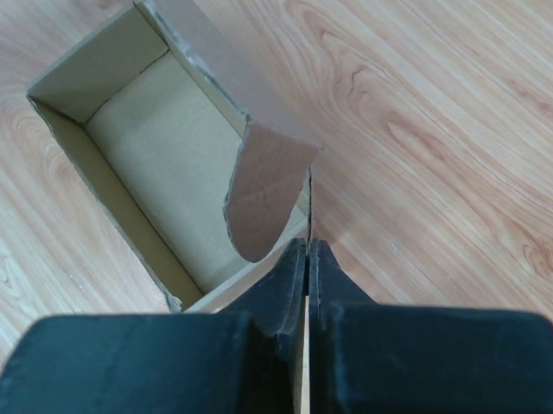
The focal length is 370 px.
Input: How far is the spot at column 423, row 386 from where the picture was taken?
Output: Looks like 29 mm.
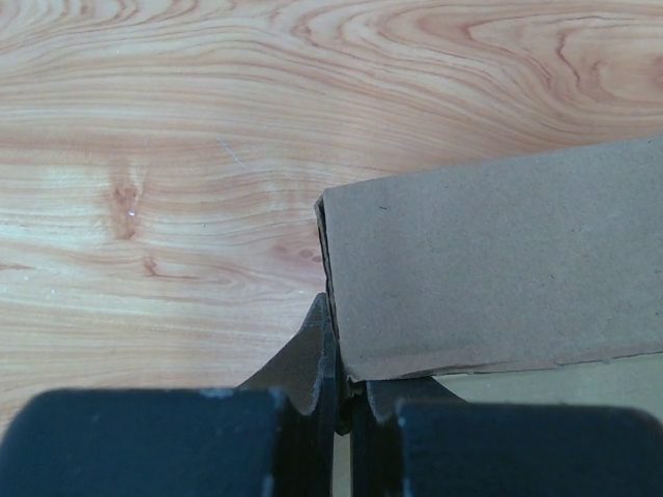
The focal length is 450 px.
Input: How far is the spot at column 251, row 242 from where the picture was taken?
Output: Looks like 199 mm.
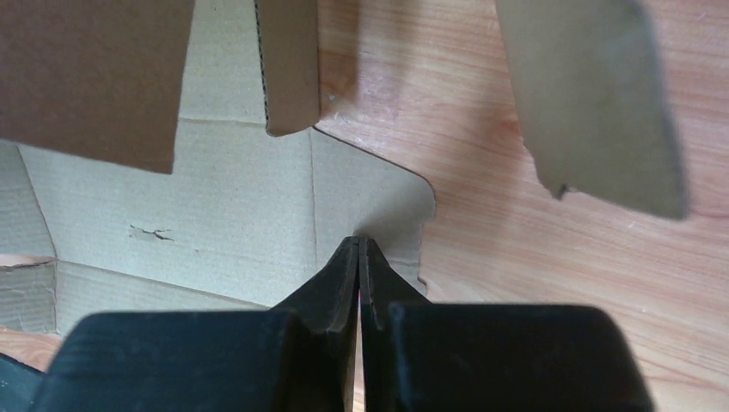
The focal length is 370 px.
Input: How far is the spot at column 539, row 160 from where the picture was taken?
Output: Looks like 117 mm.
